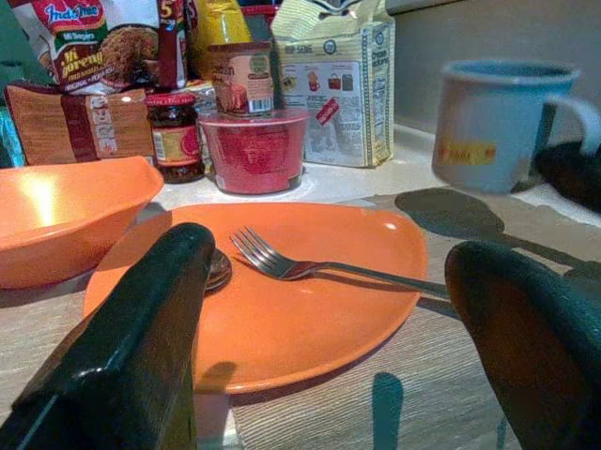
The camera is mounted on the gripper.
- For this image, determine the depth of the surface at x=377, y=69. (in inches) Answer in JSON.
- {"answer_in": 18.5}
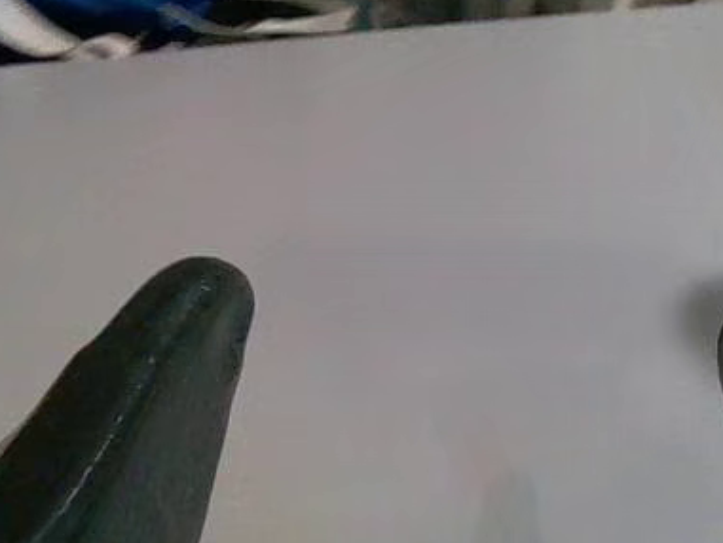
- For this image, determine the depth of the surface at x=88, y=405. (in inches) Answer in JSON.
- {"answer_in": 2.8}
